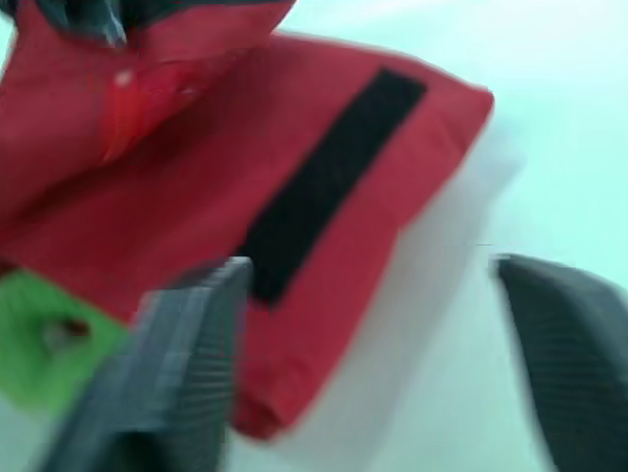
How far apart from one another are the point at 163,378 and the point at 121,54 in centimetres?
14.5

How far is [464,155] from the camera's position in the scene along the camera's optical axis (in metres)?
0.23

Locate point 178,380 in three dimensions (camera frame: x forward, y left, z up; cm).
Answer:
(6.2, 1.6, -1.7)

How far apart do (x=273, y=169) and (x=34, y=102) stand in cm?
8.3

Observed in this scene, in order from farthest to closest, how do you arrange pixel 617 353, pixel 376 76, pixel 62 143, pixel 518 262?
1. pixel 376 76
2. pixel 62 143
3. pixel 518 262
4. pixel 617 353

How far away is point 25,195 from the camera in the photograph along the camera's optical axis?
0.587 ft

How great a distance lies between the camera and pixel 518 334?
0.10 m

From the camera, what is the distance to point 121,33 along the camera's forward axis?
0.17 m

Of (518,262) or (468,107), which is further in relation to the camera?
(468,107)

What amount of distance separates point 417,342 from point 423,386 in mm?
19

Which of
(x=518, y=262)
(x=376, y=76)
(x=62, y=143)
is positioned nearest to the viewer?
(x=518, y=262)

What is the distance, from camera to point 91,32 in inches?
6.89

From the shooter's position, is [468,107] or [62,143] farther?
[468,107]

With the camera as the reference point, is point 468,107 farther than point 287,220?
Yes

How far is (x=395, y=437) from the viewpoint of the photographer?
16.9 centimetres

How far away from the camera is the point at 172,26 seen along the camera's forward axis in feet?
0.59

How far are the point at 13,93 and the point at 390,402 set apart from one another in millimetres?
162

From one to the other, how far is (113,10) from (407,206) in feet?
0.40

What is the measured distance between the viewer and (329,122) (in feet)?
0.71

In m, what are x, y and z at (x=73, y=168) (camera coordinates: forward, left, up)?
(0.176, 0.080, 0.022)

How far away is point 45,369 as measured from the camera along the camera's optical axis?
0.19m

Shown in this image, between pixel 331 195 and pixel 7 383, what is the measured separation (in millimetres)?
131

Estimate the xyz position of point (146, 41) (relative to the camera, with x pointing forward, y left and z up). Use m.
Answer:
(0.178, 0.056, 0.064)
